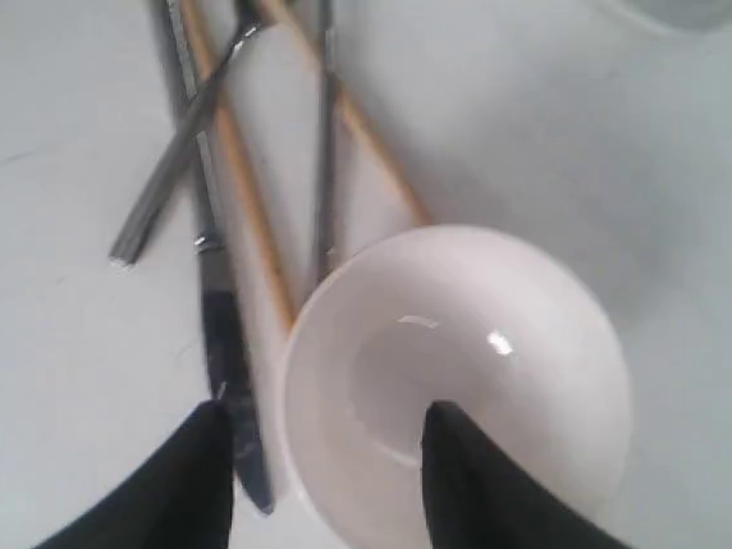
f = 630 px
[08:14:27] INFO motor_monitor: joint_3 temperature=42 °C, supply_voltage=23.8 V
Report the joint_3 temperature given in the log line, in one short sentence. The joint_3 temperature is 42 °C.
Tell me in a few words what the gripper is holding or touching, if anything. Apparently nothing; its fingers are open.
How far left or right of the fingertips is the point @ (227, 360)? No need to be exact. 3 cm left, roughly.
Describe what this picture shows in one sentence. A pale, shiny bowl sits on a light surface beside several long, thin dark and orange-brown utensils, with two dark gripper fingers at the bottom of the view.
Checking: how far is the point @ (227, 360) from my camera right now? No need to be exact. Maybe 22 cm.
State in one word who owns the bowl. Unknown
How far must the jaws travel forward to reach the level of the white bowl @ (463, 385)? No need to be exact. 10 cm from the fingertips.
